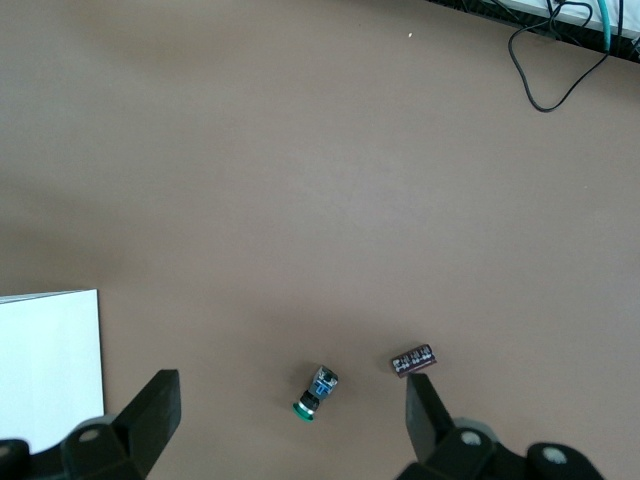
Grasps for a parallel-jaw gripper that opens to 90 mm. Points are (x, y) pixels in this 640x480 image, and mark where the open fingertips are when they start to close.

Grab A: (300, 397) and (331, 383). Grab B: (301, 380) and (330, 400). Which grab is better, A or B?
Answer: B

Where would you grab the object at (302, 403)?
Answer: [[303, 381], [328, 399]]

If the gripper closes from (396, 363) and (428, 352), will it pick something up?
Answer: No

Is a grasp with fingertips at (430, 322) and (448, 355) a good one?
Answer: No

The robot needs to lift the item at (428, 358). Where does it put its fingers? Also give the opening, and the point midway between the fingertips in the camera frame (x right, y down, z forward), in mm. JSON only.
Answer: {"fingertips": [[406, 345], [415, 367]], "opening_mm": 37, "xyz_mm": [137, 176, 593]}

